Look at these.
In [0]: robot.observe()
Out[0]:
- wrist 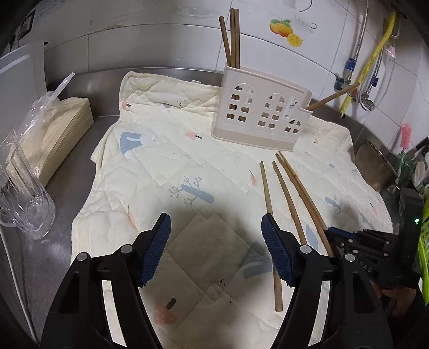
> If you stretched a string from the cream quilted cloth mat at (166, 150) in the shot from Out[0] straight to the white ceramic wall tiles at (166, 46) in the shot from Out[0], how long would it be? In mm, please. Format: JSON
{"answer_mm": 247}
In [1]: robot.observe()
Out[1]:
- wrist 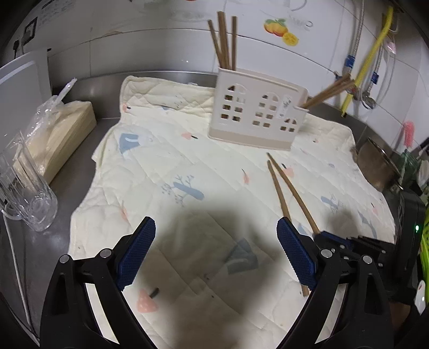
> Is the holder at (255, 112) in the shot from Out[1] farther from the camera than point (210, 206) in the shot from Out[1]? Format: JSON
{"answer": true}
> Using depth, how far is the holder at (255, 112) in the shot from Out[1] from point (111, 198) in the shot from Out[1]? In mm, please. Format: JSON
{"answer_mm": 277}
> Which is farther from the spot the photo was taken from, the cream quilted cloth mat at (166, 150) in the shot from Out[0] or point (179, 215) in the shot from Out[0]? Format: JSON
{"answer": "cream quilted cloth mat at (166, 150) in the shot from Out[0]"}
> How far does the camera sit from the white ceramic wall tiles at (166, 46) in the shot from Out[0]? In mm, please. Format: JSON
{"answer_mm": 274}
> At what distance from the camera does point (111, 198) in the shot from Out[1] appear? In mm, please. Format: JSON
{"answer_mm": 191}
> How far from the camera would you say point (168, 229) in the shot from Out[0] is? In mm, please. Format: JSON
{"answer_mm": 110}
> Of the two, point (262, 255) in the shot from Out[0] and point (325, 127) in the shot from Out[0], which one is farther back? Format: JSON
{"answer": "point (325, 127) in the shot from Out[0]"}
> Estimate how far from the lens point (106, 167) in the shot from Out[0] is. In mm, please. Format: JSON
{"answer_mm": 209}
